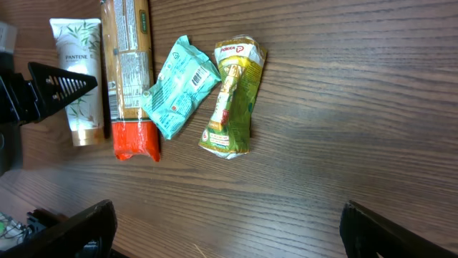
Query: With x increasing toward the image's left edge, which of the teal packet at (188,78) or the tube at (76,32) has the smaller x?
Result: the teal packet
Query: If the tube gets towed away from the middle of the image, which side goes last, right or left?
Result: right
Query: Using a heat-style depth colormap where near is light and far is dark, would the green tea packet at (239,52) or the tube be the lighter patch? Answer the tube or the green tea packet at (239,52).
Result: the green tea packet
